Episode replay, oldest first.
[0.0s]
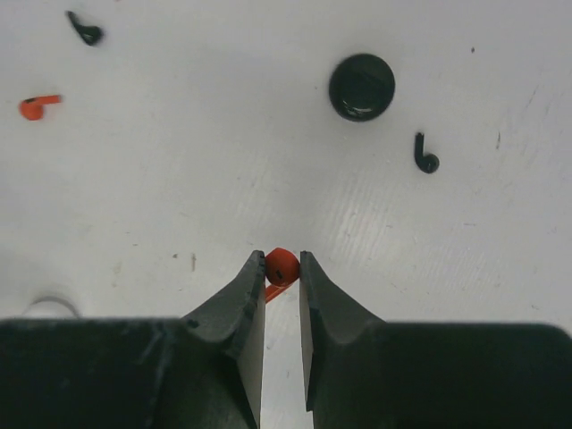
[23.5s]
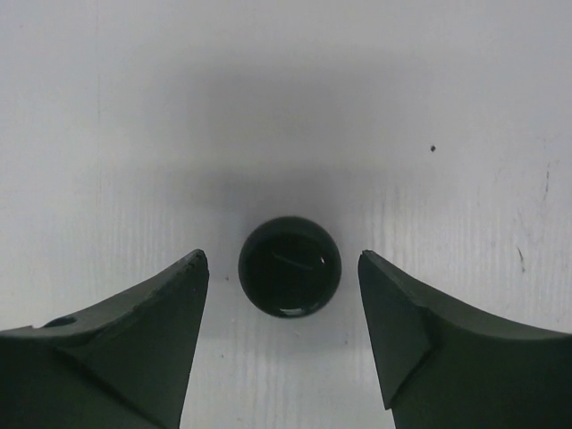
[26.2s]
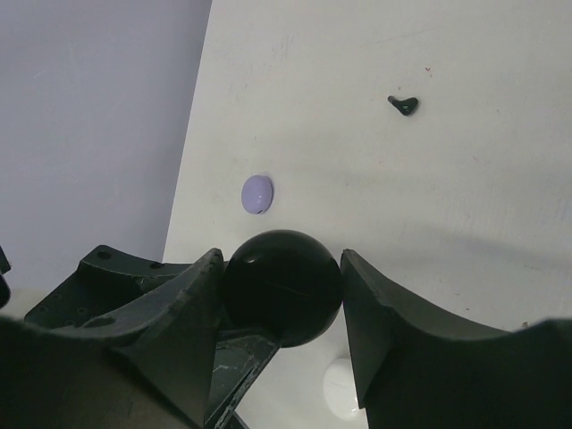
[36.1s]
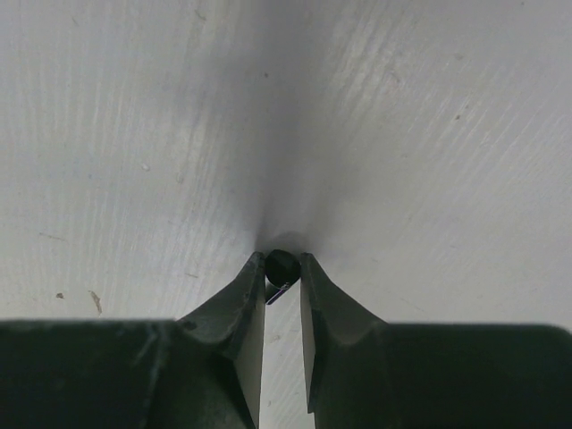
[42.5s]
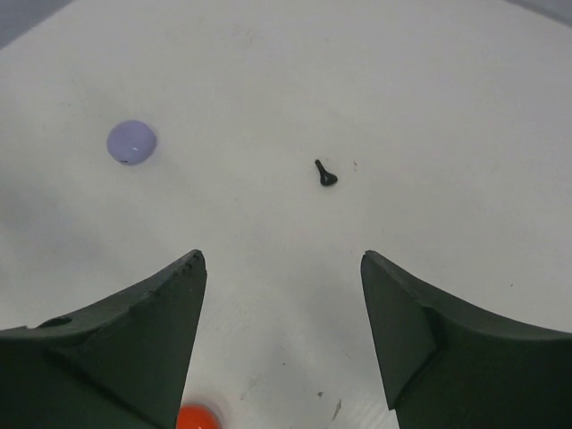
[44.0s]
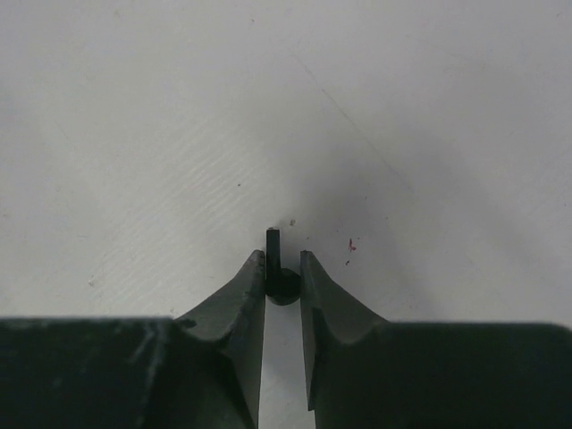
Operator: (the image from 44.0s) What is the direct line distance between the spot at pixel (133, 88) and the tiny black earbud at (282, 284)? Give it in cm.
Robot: 11.6
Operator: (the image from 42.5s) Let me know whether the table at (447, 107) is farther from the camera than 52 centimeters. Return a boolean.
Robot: false
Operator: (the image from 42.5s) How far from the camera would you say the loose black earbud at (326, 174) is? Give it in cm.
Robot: 33.2
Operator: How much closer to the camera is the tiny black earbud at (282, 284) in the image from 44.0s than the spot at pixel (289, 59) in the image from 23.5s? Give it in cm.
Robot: 2.6
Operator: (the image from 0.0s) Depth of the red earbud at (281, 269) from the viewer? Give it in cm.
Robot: 14.2
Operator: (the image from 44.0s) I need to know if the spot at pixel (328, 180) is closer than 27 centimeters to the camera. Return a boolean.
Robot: true
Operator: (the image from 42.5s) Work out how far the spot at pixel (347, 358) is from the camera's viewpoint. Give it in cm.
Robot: 27.4
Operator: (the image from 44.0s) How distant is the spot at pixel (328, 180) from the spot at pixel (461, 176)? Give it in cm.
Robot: 5.6
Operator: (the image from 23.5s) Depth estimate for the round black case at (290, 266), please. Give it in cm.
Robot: 16.0
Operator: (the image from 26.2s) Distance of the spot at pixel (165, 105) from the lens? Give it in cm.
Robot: 70.9
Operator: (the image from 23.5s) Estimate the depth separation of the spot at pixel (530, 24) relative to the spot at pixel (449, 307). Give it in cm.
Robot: 8.0
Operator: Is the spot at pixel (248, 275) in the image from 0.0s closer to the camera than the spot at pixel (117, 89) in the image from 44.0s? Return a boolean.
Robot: true
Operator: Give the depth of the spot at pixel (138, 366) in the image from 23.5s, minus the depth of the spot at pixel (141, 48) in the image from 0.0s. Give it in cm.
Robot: -19.4
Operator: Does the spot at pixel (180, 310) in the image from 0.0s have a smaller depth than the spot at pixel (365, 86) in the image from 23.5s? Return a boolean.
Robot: false
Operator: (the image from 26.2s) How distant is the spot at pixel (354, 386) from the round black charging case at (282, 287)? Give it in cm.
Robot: 20.2
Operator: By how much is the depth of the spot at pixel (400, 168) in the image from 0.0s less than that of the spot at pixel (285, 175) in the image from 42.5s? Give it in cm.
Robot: 6.8
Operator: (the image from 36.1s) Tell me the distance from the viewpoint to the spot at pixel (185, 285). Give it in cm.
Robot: 16.0
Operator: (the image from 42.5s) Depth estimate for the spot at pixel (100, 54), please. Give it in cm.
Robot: 44.6
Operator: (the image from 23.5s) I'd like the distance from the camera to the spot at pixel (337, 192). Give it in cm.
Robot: 17.6
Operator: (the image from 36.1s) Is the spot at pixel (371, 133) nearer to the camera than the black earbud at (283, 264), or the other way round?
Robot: spot at pixel (371, 133)
